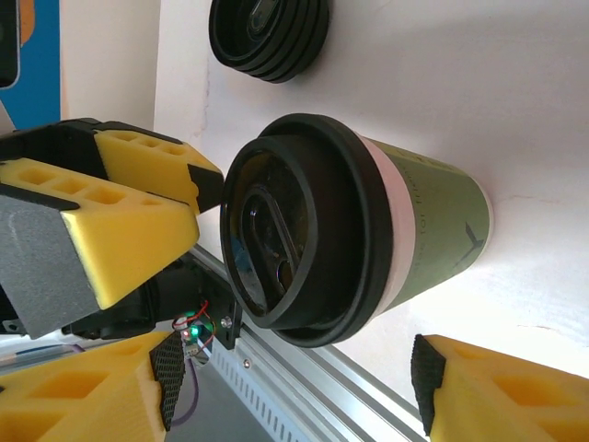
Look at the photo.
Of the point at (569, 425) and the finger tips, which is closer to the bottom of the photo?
The point at (569, 425) is closer to the bottom edge than the finger tips.
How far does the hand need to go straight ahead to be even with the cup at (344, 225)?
2.3 cm or so.
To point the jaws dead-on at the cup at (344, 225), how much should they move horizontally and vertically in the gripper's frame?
The gripper should go 1.3 cm right and 2.5 cm up.
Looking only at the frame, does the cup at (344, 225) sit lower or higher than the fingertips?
The cup at (344, 225) is higher in the frame.
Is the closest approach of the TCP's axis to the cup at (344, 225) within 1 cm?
no
